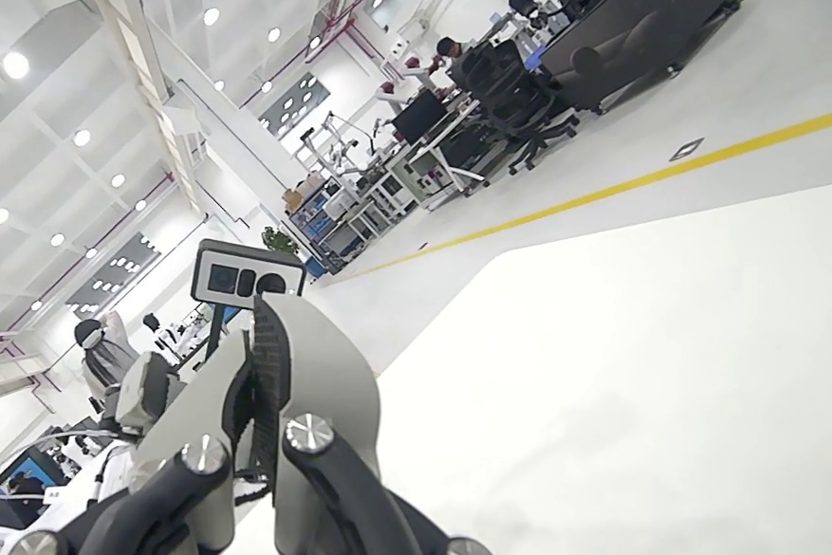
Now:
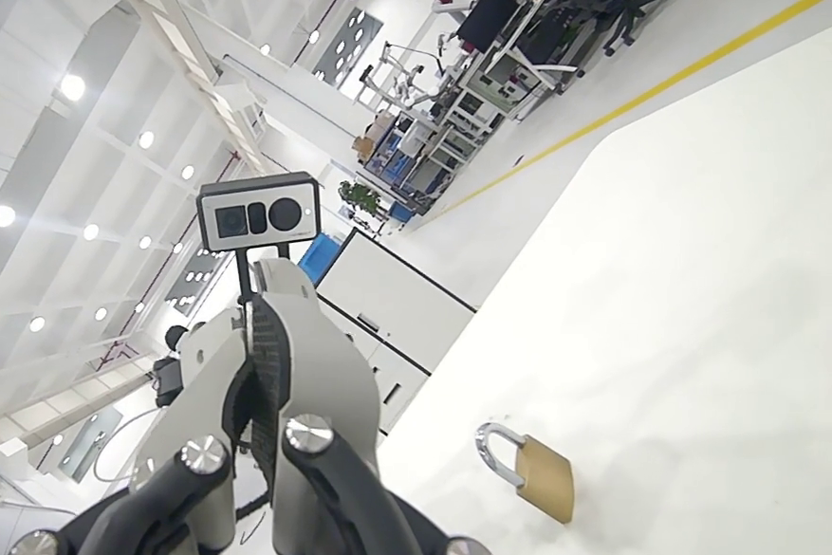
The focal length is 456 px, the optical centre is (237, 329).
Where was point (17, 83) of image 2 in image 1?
out of view
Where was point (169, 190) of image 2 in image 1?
[94, 193]
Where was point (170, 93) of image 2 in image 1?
[117, 99]
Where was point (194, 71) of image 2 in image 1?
[145, 85]
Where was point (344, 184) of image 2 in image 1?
[268, 229]
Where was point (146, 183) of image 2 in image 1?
[73, 182]
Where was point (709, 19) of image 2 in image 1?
[594, 163]
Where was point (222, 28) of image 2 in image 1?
[182, 54]
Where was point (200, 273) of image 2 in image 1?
[109, 284]
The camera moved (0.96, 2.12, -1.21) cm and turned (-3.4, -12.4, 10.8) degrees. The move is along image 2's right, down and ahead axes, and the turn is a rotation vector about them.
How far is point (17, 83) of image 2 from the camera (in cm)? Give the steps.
Match in image 1: out of view, so can't triangulate
Depth by eye ≈ 358.0 cm
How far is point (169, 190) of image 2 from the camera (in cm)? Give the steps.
Match in image 1: (94, 193)
Lens distortion: small
Corrected for the turn = (94, 193) rotated by (3.4, 12.4, -10.8) degrees = (171, 190)
Parallax in x = 171 − 169 = 2 px, too small to triangulate
Depth by eye ≈ 648.7 cm
